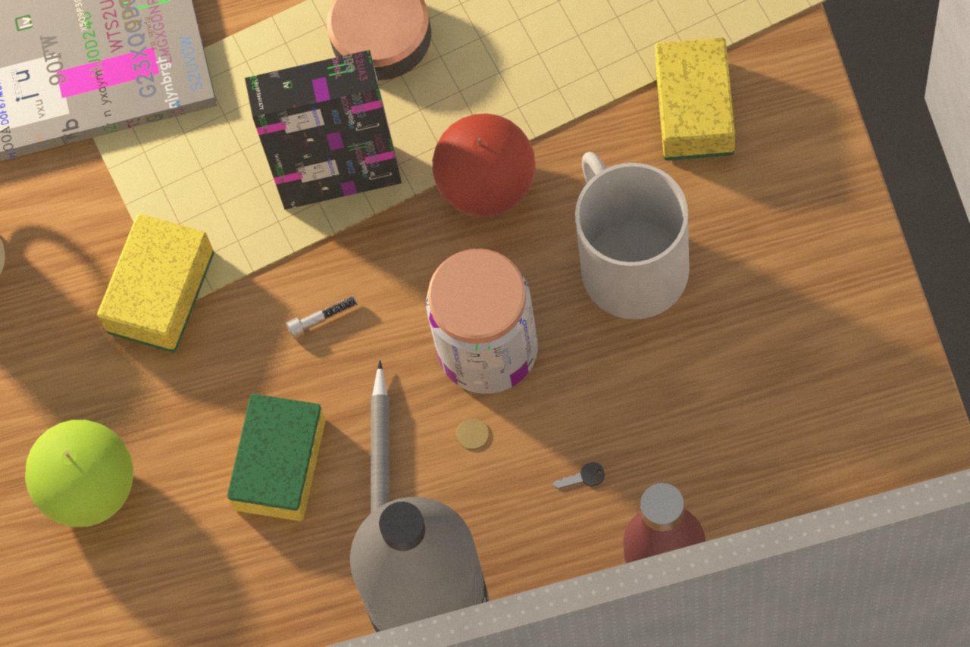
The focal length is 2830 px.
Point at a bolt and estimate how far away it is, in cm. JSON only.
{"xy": [318, 317], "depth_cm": 228.1}
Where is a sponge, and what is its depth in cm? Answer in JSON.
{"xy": [695, 98], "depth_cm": 229.3}
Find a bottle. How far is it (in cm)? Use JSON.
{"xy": [415, 563], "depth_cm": 192.1}
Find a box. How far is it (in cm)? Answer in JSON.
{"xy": [323, 129], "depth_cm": 221.1}
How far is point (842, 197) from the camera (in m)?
2.298
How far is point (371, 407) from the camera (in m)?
2.250
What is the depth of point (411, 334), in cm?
228.3
